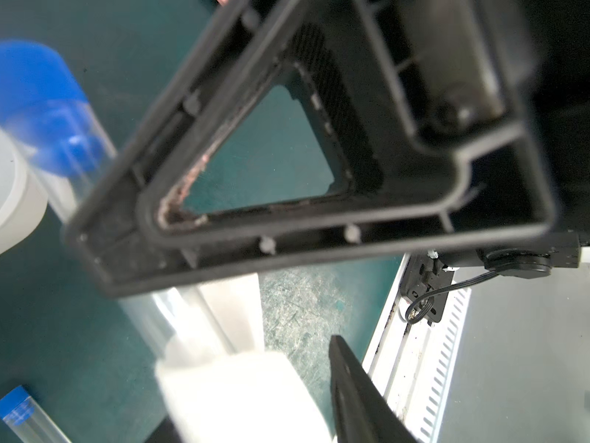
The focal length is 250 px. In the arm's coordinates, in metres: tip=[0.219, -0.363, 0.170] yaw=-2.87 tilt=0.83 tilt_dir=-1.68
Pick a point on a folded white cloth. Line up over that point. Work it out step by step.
Folded white cloth: pixel (236, 391)
Going straight down, the gripper lands at: (217, 317)
Gap right in the picture ≈ -0.025 m (measured parallel to the ground, though from here the point appears right of the landing spot)
Gap up in the picture ≈ 0.003 m
Picture right, in the arm's axes = (cos(yaw), sin(yaw)) = (cos(-2.87), sin(-2.87)) = (-0.963, -0.268)
Picture up, in the arm's axes = (-sin(yaw), cos(yaw)) = (0.268, -0.963)
Move = gap right * picture right + gap up * picture up = -0.025 * (-0.963, -0.268) + 0.003 * (0.268, -0.963) = (0.025, 0.004) m
New position = tip + move = (0.219, -0.363) + (0.025, 0.004) = (0.244, -0.359) m
Length of the move = sqrt(0.025^2 + 0.004^2) = 0.025 m
Lined up already (within 0.02 m)? 0.025 >= 0.02, so no
